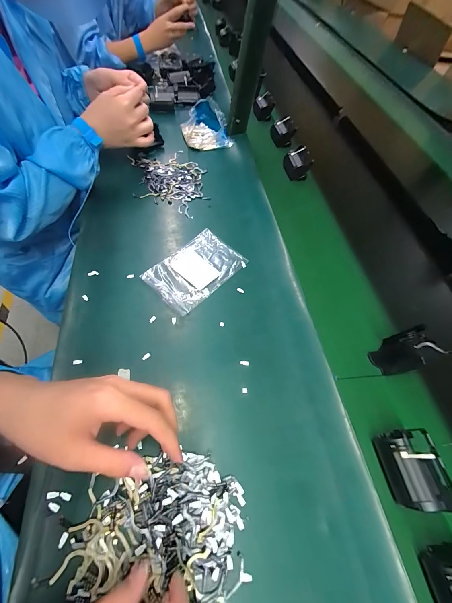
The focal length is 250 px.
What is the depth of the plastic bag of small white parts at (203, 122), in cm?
60.4
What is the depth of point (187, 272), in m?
0.410
